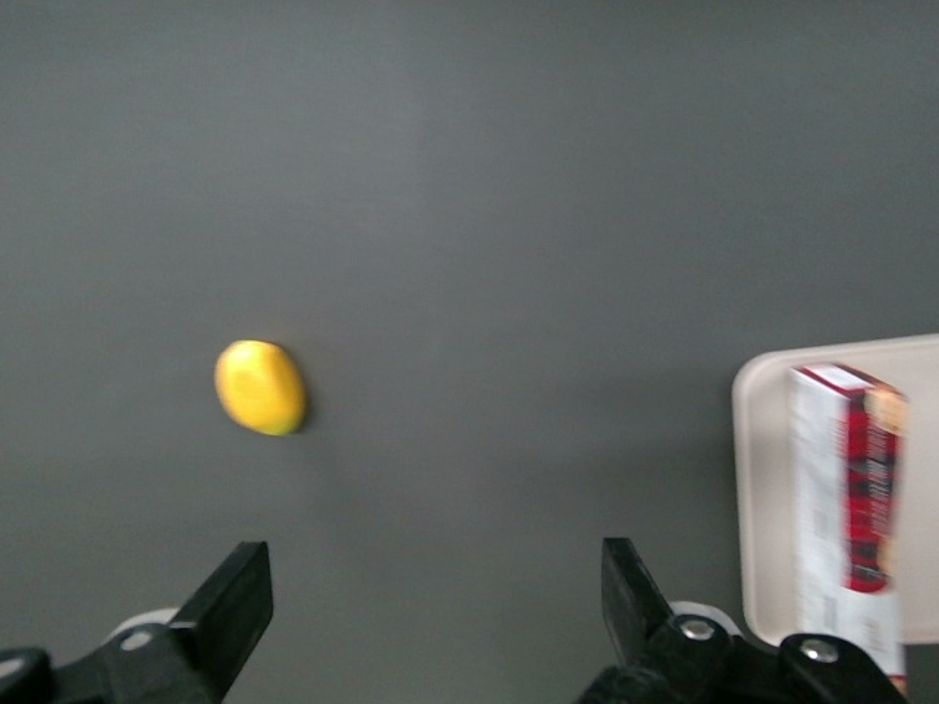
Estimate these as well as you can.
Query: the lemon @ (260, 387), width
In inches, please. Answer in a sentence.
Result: A grasp on the lemon @ (260, 387) requires a jaw opening of about 2.9 inches.
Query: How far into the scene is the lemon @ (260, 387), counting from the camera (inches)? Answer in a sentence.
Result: Seen from the camera, the lemon @ (260, 387) lies at a depth of 18.8 inches.
